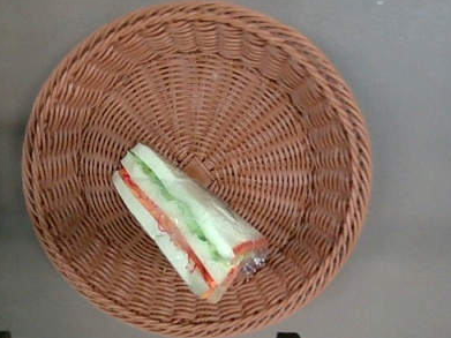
The physical width of the reddish-brown wicker basket near <87, 64> comes out to 29.2 cm.
The reddish-brown wicker basket near <87, 64> has a depth from the camera of 36.4 cm.
